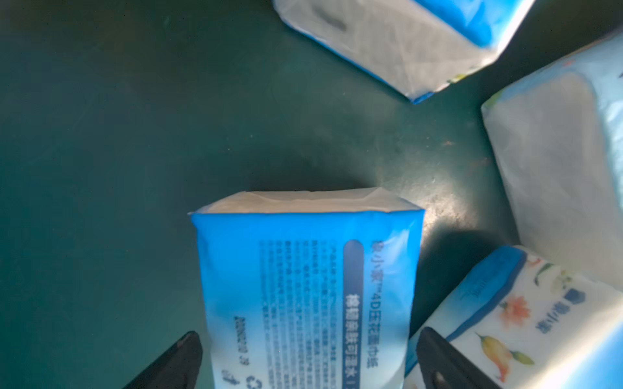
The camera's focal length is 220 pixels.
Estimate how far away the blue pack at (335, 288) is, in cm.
8.5
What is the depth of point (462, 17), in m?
0.065
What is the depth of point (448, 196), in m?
0.141
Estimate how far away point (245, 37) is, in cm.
12.7
